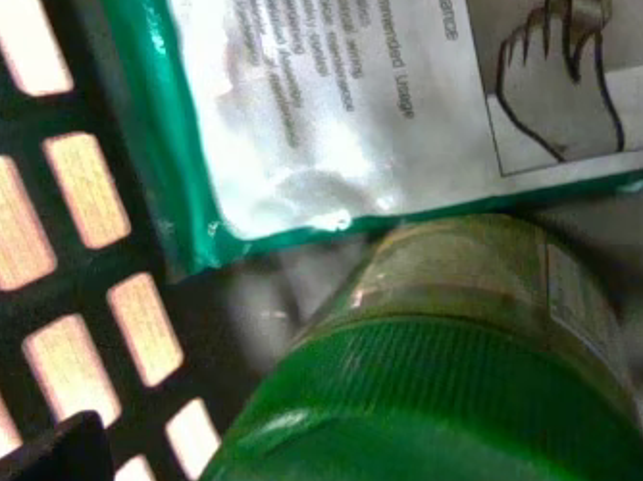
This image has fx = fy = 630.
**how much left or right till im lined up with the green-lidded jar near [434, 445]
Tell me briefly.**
Should be 0.6 cm right.

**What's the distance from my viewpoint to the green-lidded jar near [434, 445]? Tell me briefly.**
Looks like 7.1 cm.

